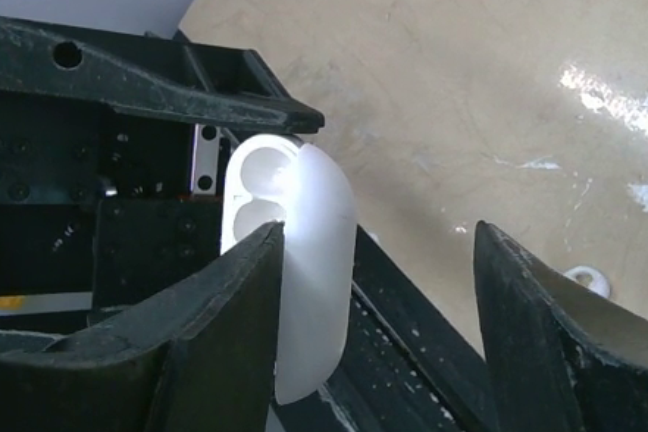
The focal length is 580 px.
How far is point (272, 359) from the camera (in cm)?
12.9
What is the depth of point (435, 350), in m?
0.382
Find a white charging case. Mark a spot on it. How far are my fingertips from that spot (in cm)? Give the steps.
Where the fingertips would meet: pixel (380, 235), depth ≈ 14.9 cm
White charging case: pixel (284, 180), depth ≈ 15.3 cm
Forward = object depth - fingertip depth = 15.3 - 14.9 = 0.4 cm
Right of the fingertips ≈ -2.5 cm
Down from the fingertips ≈ -1.4 cm
Straight-line distance = sqrt(forward^2 + right^2 + down^2) = sqrt(0.4^2 + (-2.5)^2 + (-1.4)^2) = 2.9 cm
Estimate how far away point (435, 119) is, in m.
0.429
